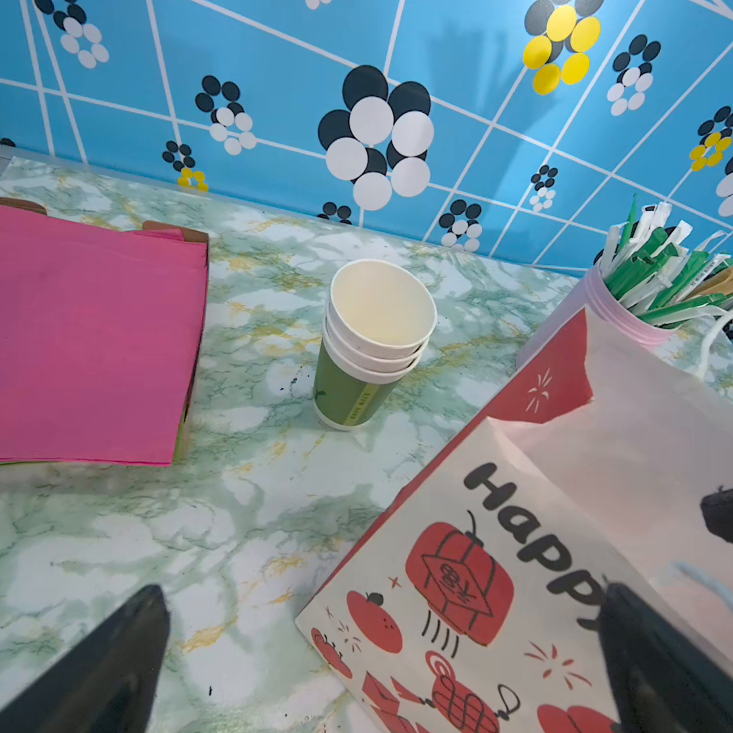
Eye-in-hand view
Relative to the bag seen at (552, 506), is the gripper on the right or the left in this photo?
left
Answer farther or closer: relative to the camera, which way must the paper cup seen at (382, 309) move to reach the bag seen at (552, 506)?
closer
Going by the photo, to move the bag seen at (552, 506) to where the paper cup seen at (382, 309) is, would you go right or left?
left
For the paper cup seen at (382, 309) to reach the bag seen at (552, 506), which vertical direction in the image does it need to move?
down
